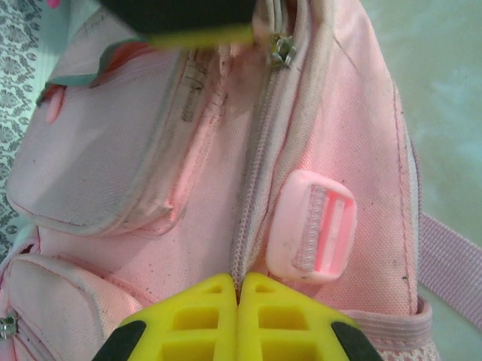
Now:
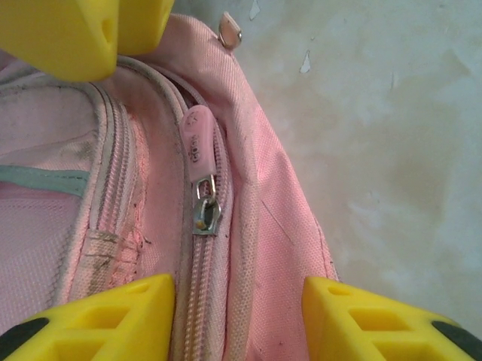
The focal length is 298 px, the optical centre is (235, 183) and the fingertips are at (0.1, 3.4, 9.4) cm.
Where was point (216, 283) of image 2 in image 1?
[284, 99]
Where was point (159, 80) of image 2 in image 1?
out of view
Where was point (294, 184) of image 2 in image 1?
[374, 44]
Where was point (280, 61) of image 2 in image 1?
out of view
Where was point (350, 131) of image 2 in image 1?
[445, 9]
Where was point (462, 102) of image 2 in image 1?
out of view
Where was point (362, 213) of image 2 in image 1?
[446, 91]
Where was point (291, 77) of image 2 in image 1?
out of view
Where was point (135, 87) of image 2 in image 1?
out of view
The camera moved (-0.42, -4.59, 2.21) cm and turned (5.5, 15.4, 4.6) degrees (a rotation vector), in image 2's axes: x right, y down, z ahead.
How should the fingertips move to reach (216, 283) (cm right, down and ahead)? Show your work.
Same point in image 1: (284, 99)
Lens distortion: small
With the camera's turn undone = (284, 99) rotated by (-5.5, -15.4, -4.6) degrees = (198, 129)
Shift in y = 129 - 283 = -154 px
Pixels from centre = 129 - 183 = -54 px
Depth = (focal length * move down - pixels from centre * move ahead) / shift = (298 * (-4.59) - (-54) * 2.21) / (-154) = (-1367.82 - (-119.34)) / (-154) = -1248.48 / (-154) = 8.1 cm
Right of the camera = (x - centre x) * depth / focal length = (216 - 235) * 8.1 / 298 = -0.5 cm
Down from the camera = (y - centre y) * depth / focal length = (283 - 183) * 8.1 / 298 = 2.7 cm
From the fingertips = (right, down, depth) - fingertips = (-0.5, 2.7, 8.1) - (0.1, 3.4, 9.4) = (-0.6, -0.7, -1.3) cm
Would closing now pinch that exact spot? maybe
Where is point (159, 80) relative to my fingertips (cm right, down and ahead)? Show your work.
Same point in image 1: out of view, so can't triangulate
Estimated depth ≈ 12.0 cm
Right of the camera = (x - centre x) * depth / focal length = (159 - 235) * 12.0 / 298 = -3.1 cm
Down from the camera = (y - centre y) * depth / focal length = (80 - 183) * 12.0 / 298 = -4.1 cm
From the fingertips = (right, down, depth) - fingertips = (-3.1, -4.1, 12.0) - (0.1, 3.4, 9.4) = (-3.2, -7.5, 2.6) cm
Would closing now pinch that exact spot? no
